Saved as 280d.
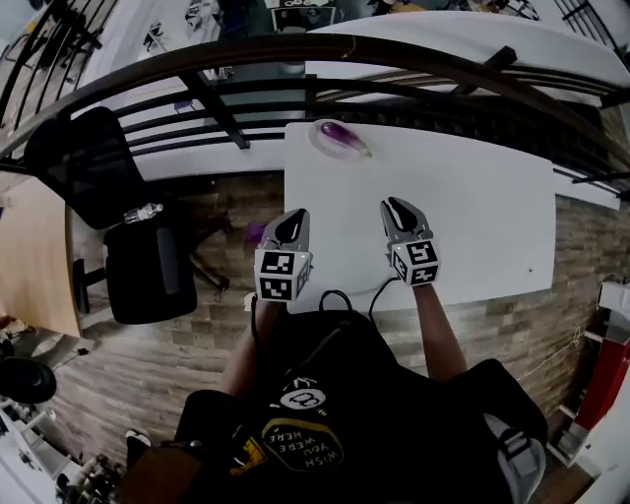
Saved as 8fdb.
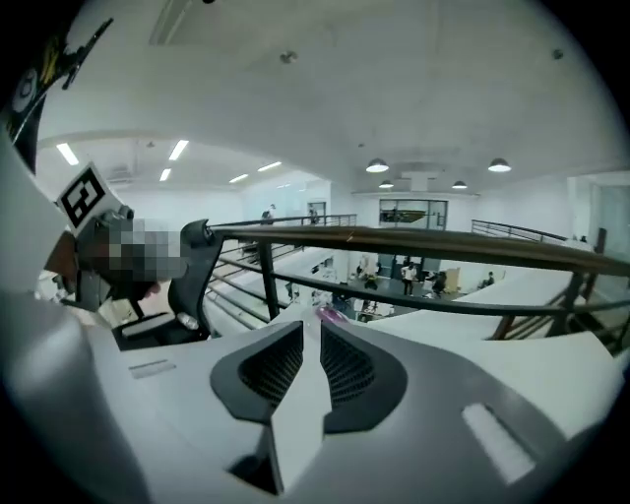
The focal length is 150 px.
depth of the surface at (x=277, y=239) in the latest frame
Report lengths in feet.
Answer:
approx. 2.1 feet
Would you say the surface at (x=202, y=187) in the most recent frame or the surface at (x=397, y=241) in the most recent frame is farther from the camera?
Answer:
the surface at (x=202, y=187) in the most recent frame
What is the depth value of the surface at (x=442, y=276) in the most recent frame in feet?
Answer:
approx. 20.0 feet
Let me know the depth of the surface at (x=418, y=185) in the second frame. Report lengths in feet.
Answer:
approx. 16.2 feet
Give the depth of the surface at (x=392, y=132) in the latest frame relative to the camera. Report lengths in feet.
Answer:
approx. 10.6 feet
